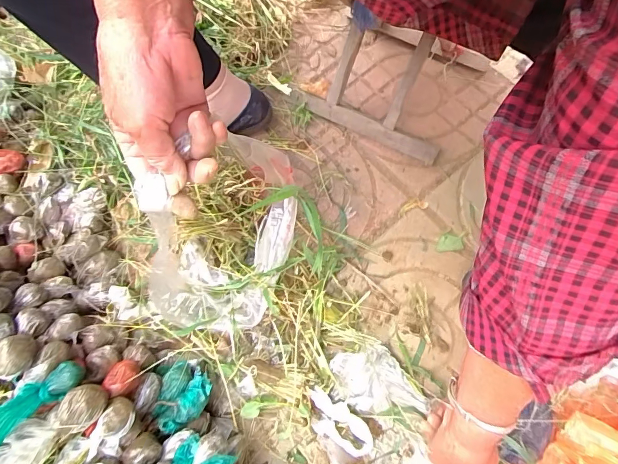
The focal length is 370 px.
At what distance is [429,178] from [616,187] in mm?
477

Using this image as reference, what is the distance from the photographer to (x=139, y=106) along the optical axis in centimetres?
24.2

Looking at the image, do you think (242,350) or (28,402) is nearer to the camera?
(28,402)

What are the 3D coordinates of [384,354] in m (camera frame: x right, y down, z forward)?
(0.102, 0.165, 0.523)

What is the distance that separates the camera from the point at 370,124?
24.99 inches

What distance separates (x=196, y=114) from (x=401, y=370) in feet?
1.357

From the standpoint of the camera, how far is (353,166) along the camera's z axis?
2.110 ft

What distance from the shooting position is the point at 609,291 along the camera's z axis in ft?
0.693

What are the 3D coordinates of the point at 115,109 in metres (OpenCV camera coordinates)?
(-0.131, -0.084, 0.247)

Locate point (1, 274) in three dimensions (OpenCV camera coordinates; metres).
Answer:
(-0.418, 0.057, 0.507)

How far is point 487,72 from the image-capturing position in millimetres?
689

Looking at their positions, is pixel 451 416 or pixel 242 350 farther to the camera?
pixel 242 350

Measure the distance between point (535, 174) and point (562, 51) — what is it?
0.185 feet

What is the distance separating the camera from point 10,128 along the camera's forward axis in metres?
0.624

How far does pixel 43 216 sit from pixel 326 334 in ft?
1.520

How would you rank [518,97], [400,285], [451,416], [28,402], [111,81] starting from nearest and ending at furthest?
[518,97] → [111,81] → [451,416] → [28,402] → [400,285]

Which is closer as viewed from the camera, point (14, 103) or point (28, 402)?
point (28, 402)

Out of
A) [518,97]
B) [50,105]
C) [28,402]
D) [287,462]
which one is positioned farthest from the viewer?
[50,105]

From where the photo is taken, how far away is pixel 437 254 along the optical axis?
594 millimetres

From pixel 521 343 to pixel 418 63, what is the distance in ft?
1.476

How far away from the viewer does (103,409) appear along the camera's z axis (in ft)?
1.465

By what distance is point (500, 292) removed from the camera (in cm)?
27.3

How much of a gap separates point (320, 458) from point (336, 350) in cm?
13.5
